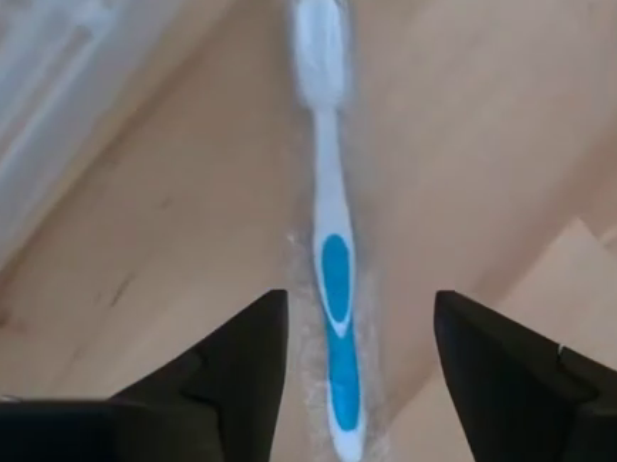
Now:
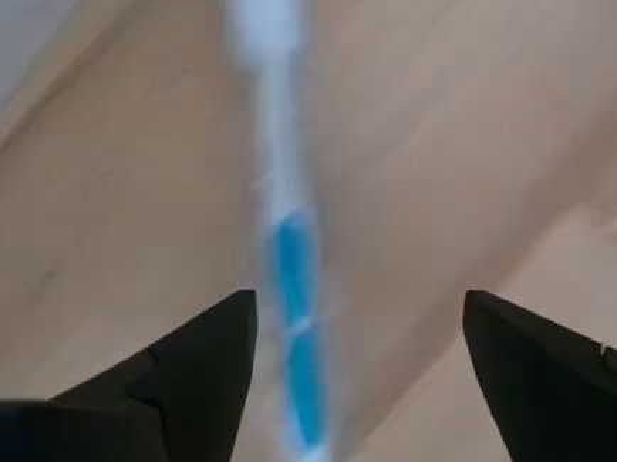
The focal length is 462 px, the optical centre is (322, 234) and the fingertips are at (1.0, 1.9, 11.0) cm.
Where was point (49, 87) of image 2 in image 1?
[135, 111]
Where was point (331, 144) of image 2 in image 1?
[377, 160]
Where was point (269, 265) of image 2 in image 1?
[313, 272]
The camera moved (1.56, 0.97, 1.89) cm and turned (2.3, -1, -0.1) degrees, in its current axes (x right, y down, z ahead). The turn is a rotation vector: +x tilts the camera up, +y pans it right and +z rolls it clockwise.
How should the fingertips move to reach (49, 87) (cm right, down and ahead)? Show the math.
In image 1: (135, 111)
Lens distortion: small
Without the rotation = (135, 111) rotated by (-2.3, 1, 0.1) degrees = (146, 131)
Parallax in x = 146 - 49 = 97 px
Pixels from centre = 146 - 322 = -176 px
Depth = (focal length × move right - pixels from centre × move ahead) / parallax = (462 × 1.56 - (-176) × 1.89) / 97 = (720.72 - (-332.64)) / 97 = 1053.36 / 97 = 10.9 cm
Right of the camera = (x - centre x) × depth / focal length = (49 - 322) × 10.9 / 462 = -6.4 cm
Down from the camera = (y - centre y) × depth / focal length = (87 - 234) × 10.9 / 462 = -3.5 cm
From the fingertips = (right, down, depth) - fingertips = (-6.4, -3.5, 10.9) - (1.0, 1.9, 11.0) = (-7.4, -5.4, -0.1) cm
Between the fingers? no
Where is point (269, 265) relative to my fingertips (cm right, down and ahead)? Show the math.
In image 1: (313, 272)
Lens distortion: small
Without the rotation = (313, 272) rotated by (-2.3, 1, 0.1) degrees = (321, 291)
Parallax in x = 321 - 269 = 52 px
Pixels from centre = 321 - 322 = -1 px
Depth = (focal length × move right - pixels from centre × move ahead) / parallax = (462 × 1.56 - (-1) × 1.89) / 52 = (720.72 - (-1.89)) / 52 = 722.61 / 52 = 13.9 cm
Right of the camera = (x - centre x) × depth / focal length = (269 - 322) × 13.9 / 462 = -1.6 cm
Down from the camera = (y - centre y) × depth / focal length = (265 - 234) × 13.9 / 462 = 0.9 cm
From the fingertips = (right, down, depth) - fingertips = (-1.6, 0.9, 13.9) - (1.0, 1.9, 11.0) = (-2.6, -1.0, 2.9) cm
Between the fingers? no
